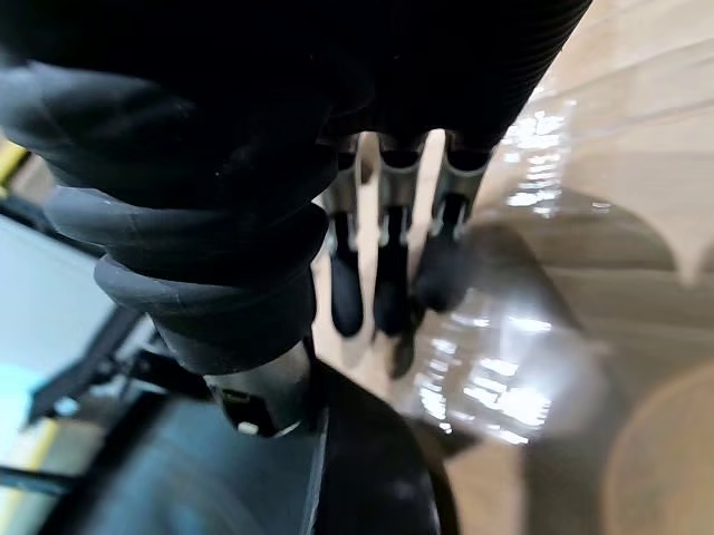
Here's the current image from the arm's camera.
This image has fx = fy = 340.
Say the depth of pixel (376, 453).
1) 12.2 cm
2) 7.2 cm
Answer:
1
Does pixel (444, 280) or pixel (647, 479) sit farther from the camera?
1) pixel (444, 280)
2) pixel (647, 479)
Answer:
1
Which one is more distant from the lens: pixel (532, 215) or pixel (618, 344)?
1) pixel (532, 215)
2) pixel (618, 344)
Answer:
1
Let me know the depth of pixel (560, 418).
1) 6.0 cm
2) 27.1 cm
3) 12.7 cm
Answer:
3
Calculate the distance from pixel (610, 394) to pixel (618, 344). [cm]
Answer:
1.8 cm
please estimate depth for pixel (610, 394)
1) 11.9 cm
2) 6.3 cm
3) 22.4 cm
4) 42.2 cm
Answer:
1
